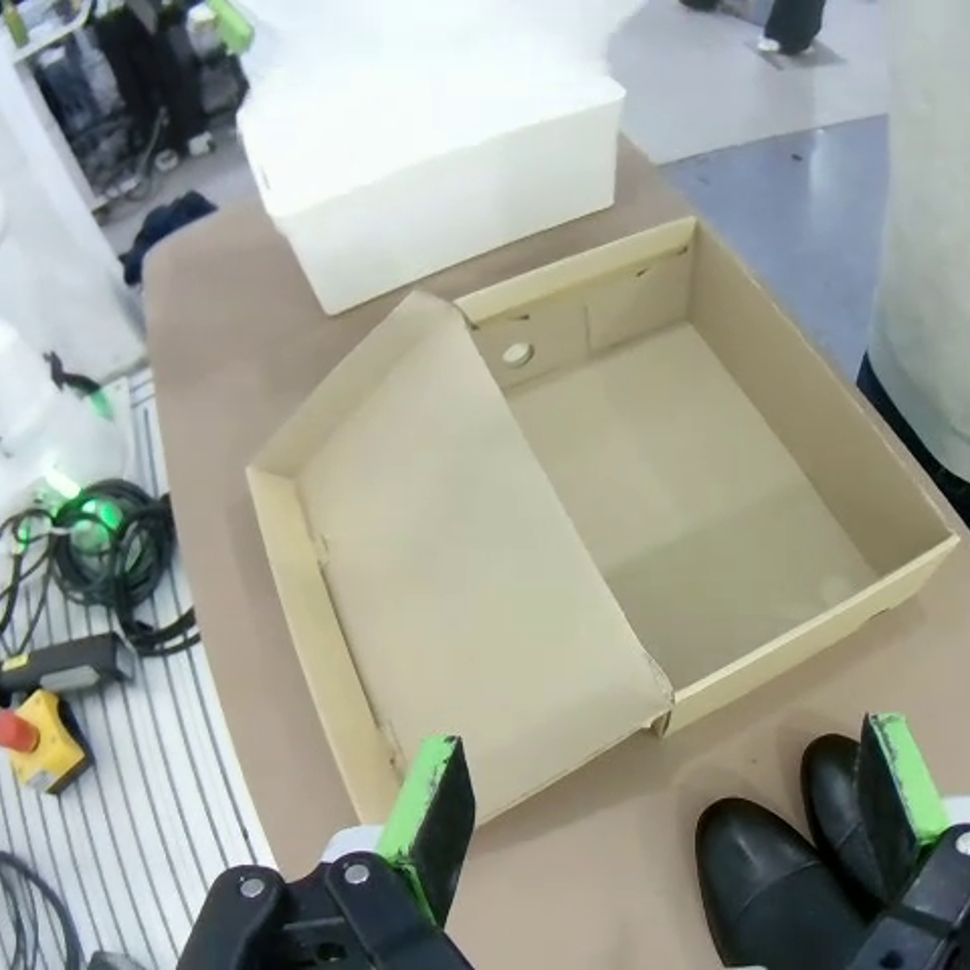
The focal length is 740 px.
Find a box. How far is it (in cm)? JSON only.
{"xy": [682, 475], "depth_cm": 55.4}
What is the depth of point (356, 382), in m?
0.529
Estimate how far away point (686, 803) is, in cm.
44.6
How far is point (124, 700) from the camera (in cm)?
54.8
